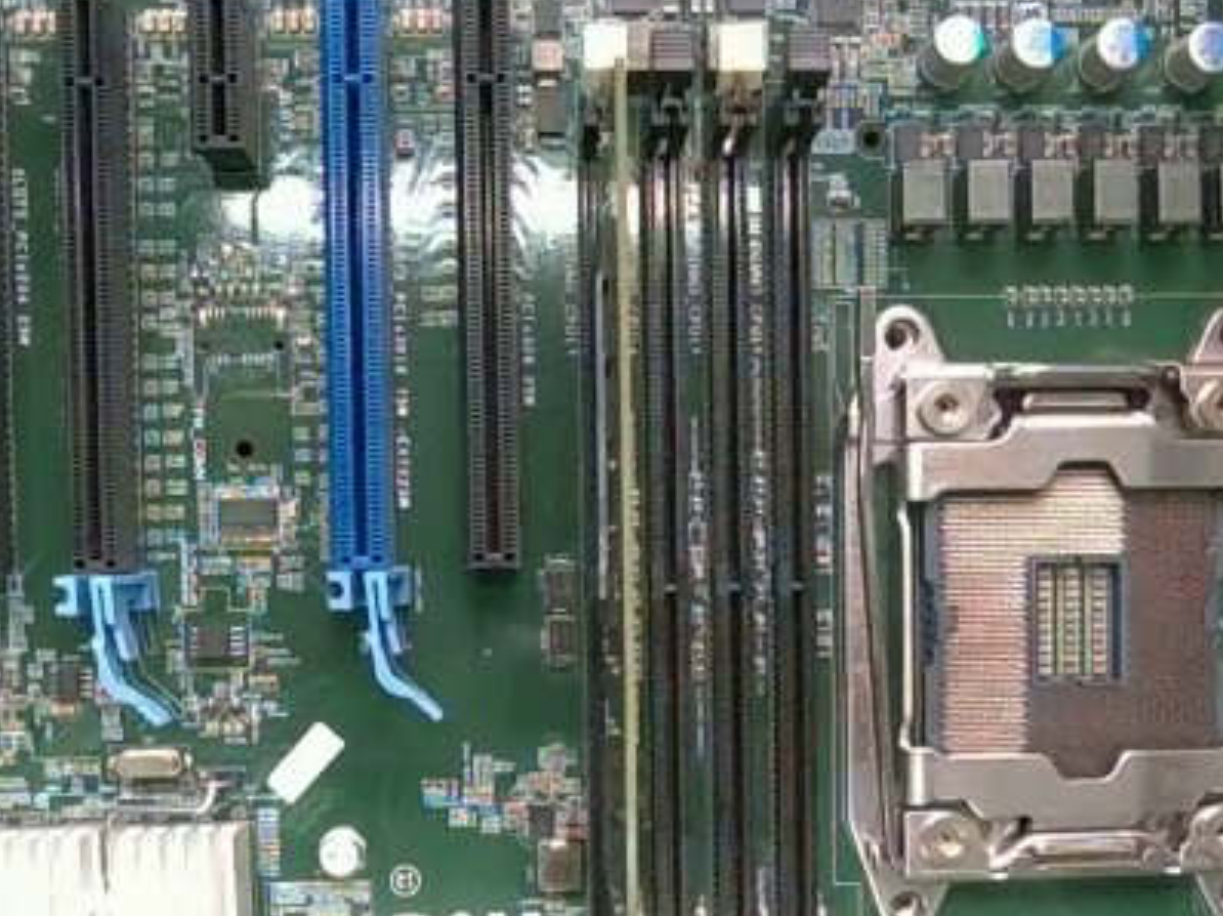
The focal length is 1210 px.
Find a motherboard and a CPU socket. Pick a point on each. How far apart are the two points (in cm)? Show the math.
Motherboard: pixel (597, 407), depth ≈ 19.7 cm
CPU socket: pixel (1067, 607), depth ≈ 19.9 cm
Offset in the image plane ≈ 8.4 cm
Depth offset = 19.9 - 19.7 = 0.2 cm
Total distance = sqrt(offset in the image plane^2 + depth offset^2) = sqrt(8.4^2 + 0.2^2) = 8.4 cm
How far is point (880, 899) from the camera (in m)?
0.201
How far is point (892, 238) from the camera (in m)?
0.199
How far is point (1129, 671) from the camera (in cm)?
20.0
